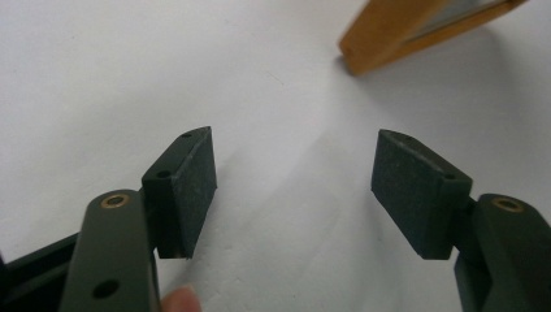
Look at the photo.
I want the one farther from the camera, the surface at x=261, y=26 or the surface at x=68, y=255. Answer in a sentence.
Answer: It would be the surface at x=261, y=26.
Distance of the surface at x=43, y=137 from the lens? Answer in a sentence.
Answer: I'd estimate 4.5 inches.
distance camera the surface at x=382, y=50
Answer in a sentence.
Answer: It's roughly 5.1 inches from the lens.
In this picture, how far from the camera is the surface at x=57, y=52? Answer in a sentence.
Answer: The depth is 5.3 inches.
How much distance separates the camera from the surface at x=312, y=252? Tell me briefly.
Answer: Looks like 4.2 inches.
distance camera the surface at x=333, y=273
Answer in a sentence.
Answer: The camera is 4.1 inches from the surface at x=333, y=273.
